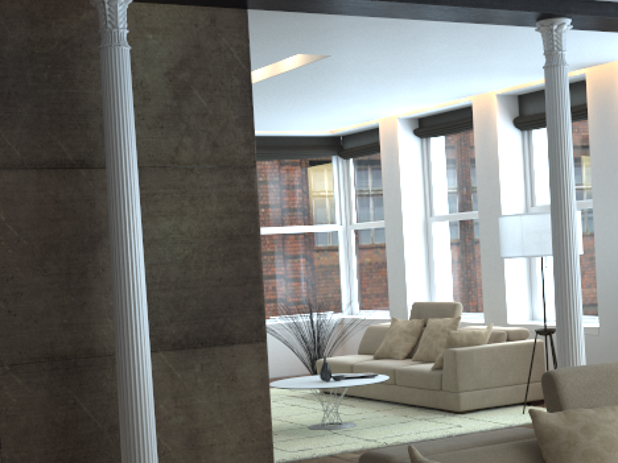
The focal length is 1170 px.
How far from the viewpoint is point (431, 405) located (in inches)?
412

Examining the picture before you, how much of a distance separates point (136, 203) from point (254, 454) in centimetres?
163

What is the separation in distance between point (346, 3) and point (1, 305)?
2.53 meters

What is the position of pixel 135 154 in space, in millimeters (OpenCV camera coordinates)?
(-894, -393, 6110)

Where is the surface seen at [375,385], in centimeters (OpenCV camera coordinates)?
(65, 150, 1129)

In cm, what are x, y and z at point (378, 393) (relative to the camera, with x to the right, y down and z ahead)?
(67, 157, 1125)

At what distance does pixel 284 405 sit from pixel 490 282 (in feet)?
8.16

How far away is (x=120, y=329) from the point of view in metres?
6.04

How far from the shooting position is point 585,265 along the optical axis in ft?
36.8

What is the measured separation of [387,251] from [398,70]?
414 cm

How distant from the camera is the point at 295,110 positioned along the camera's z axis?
1224cm

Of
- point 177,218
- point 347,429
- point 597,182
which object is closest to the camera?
point 177,218

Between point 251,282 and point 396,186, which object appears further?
point 396,186

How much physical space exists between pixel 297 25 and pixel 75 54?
1.96m

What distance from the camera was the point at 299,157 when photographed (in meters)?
14.8

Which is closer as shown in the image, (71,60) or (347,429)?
(71,60)

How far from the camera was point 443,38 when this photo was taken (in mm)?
8550

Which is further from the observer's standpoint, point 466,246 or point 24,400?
point 466,246

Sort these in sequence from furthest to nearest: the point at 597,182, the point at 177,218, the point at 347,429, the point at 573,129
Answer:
the point at 573,129, the point at 597,182, the point at 347,429, the point at 177,218

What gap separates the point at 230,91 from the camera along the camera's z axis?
263 inches

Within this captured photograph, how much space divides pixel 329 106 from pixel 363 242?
10.5 ft

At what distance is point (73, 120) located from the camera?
6250 millimetres

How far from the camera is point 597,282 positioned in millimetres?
10604
